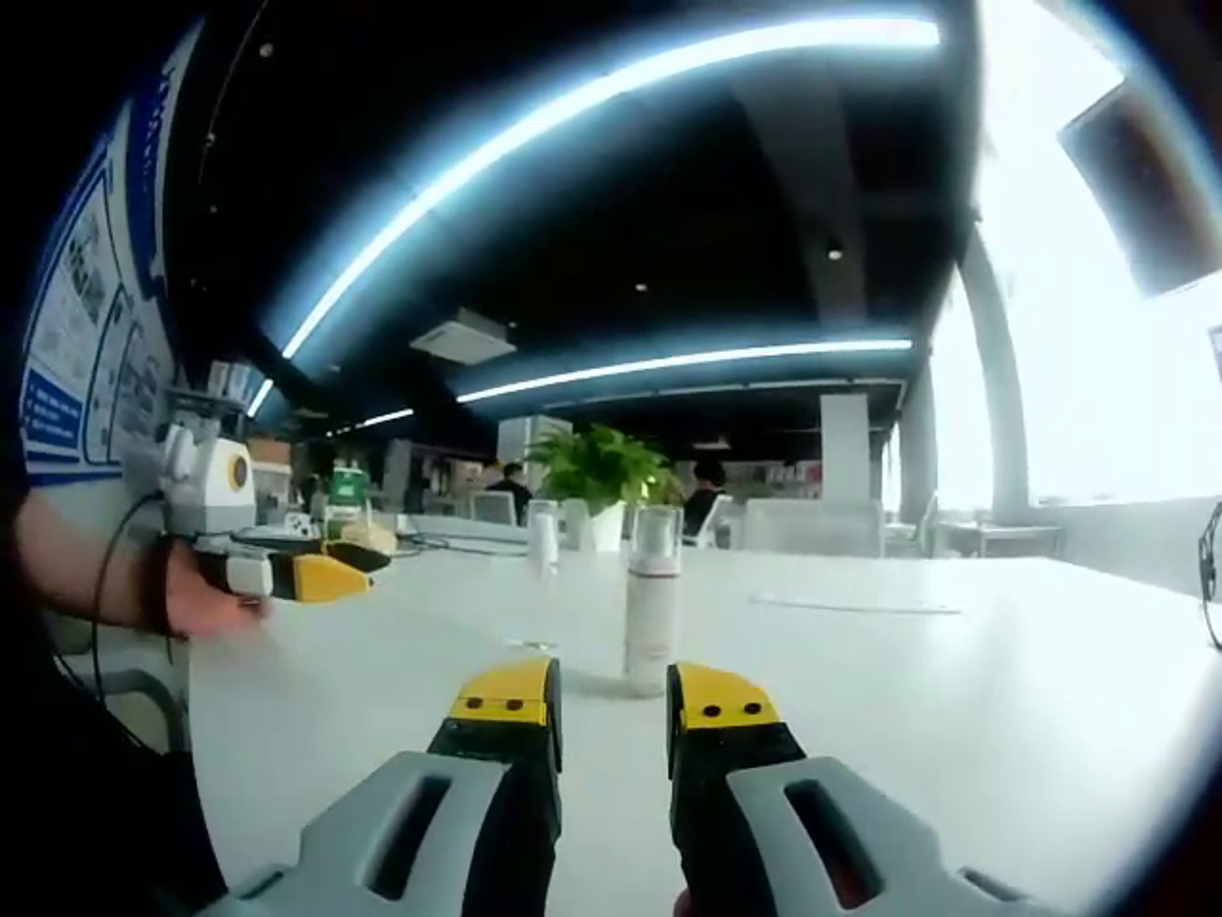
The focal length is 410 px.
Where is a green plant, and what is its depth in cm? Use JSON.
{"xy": [600, 467], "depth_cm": 93.9}
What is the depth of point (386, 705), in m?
0.167
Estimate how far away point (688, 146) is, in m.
1.743
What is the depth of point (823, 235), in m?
2.188
